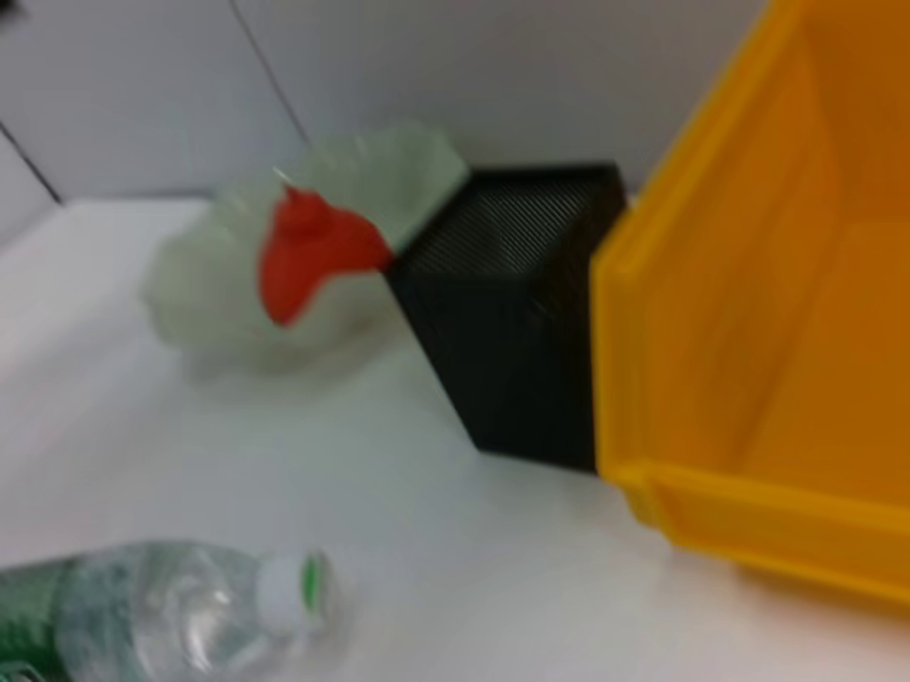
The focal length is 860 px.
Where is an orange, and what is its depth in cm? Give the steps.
Position in the image: (307, 249)
Endpoints: (259, 272), (356, 213)
Apparent span = sqrt((356 - 259)^2 + (272 - 213)^2) = 114 px
Actual span ≈ 6.6 cm
Distance = focal length * actual span / apparent span = 860 * 6.6 / 114 = 49.8 cm
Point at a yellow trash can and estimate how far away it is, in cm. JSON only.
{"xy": [752, 311], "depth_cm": 33.8}
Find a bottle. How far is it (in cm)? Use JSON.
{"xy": [186, 620], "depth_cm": 33.1}
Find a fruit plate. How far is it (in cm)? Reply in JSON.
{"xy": [198, 284], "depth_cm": 54.9}
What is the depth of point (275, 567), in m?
0.327
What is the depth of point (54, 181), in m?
0.907
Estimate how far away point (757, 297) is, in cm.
34.1
